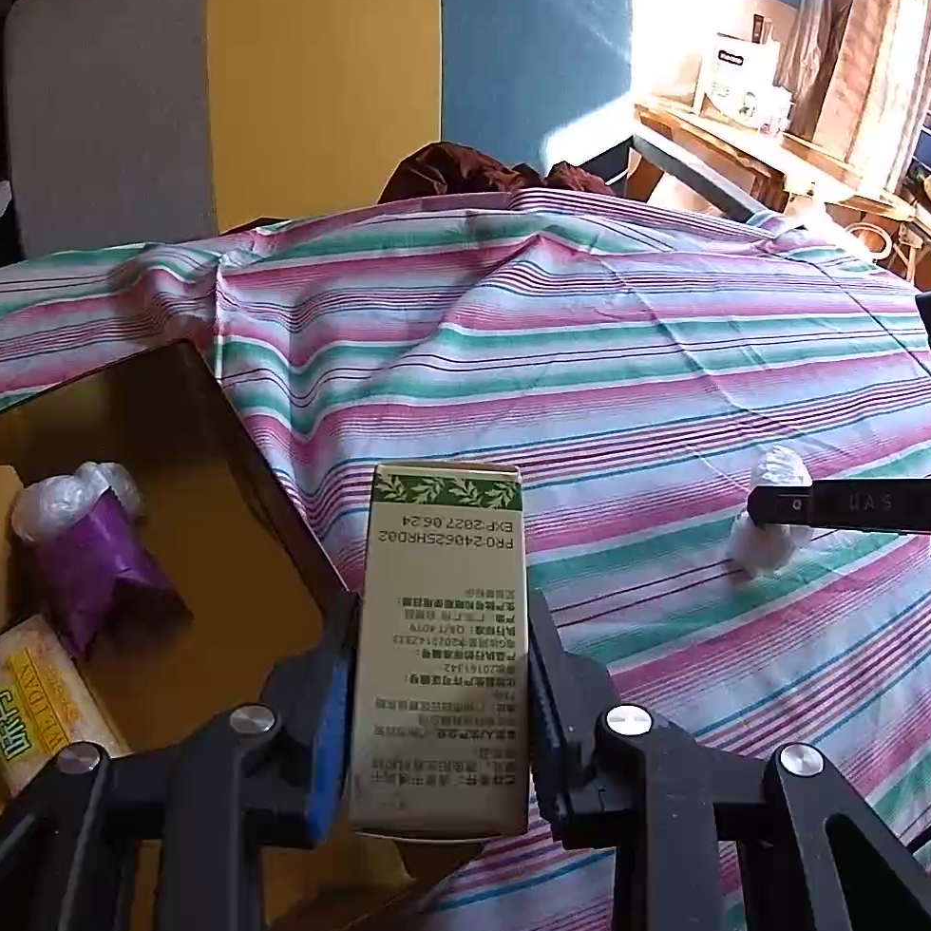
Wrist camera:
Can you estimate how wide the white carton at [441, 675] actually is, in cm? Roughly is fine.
3 cm.
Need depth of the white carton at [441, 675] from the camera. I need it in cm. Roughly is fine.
9 cm.
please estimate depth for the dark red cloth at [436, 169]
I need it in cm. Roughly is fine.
67 cm.
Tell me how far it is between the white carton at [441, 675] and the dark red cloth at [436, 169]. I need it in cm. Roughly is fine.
69 cm.
